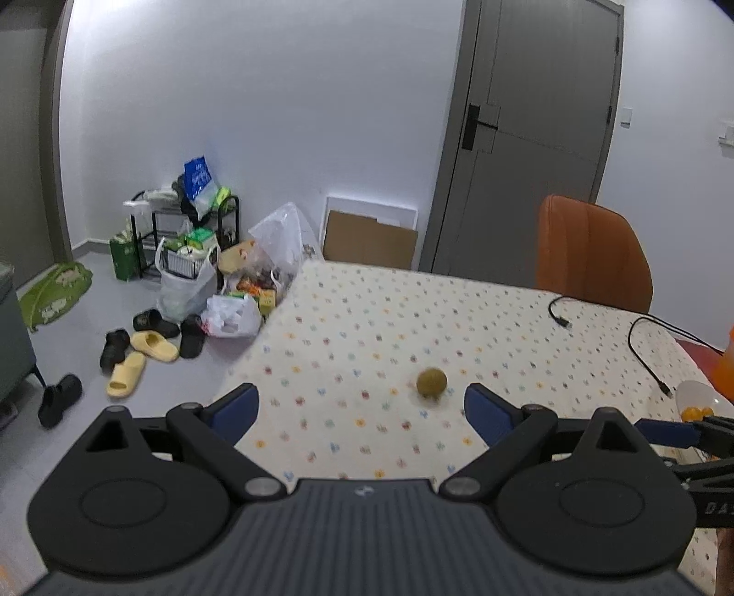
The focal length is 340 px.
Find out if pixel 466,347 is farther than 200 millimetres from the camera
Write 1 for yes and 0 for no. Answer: 1
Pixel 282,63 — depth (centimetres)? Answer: ~132.2 centimetres
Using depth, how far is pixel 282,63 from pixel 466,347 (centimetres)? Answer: ~163.9 centimetres
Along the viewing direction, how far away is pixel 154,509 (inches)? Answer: ~1.8 inches
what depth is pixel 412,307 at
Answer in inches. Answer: ~17.1 inches
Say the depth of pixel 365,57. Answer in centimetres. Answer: ~129.2 centimetres
